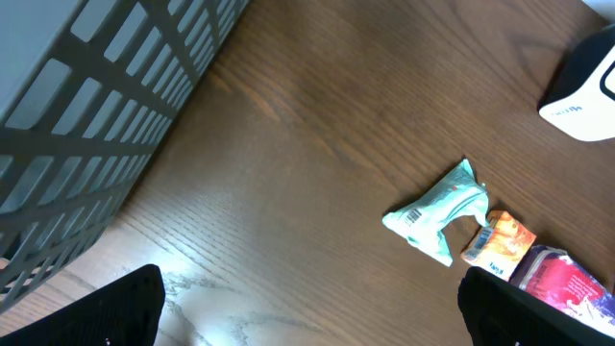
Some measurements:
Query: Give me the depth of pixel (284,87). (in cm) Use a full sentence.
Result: Pixel (284,87) sits 34.9 centimetres from the camera.
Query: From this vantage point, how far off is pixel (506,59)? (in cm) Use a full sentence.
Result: In this image, the depth of pixel (506,59) is roughly 39.4 centimetres.
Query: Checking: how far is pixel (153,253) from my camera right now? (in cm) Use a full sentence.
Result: In camera coordinates, pixel (153,253) has a depth of 32.9 centimetres.
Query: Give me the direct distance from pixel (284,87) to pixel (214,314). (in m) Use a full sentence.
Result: The estimated distance from pixel (214,314) to pixel (284,87) is 0.262 metres.
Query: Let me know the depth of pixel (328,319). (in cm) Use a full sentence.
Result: The depth of pixel (328,319) is 36.1 centimetres.
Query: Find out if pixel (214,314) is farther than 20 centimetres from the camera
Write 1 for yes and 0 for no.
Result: 1
